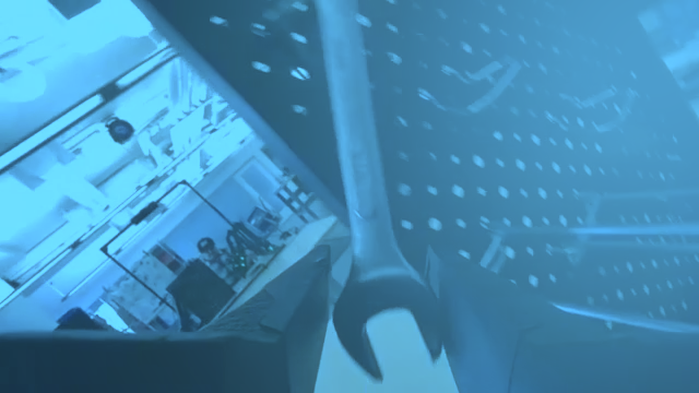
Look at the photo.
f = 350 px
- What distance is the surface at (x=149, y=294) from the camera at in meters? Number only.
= 3.31
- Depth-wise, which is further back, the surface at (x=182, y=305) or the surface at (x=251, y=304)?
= surface at (x=182, y=305)
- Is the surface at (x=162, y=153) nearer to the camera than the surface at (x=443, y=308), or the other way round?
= surface at (x=443, y=308)
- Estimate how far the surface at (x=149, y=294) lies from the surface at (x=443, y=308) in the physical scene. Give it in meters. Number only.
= 3.85
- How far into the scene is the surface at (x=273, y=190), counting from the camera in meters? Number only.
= 3.74
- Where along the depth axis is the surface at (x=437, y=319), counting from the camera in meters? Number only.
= 0.09
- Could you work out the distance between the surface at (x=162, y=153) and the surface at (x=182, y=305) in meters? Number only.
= 1.99
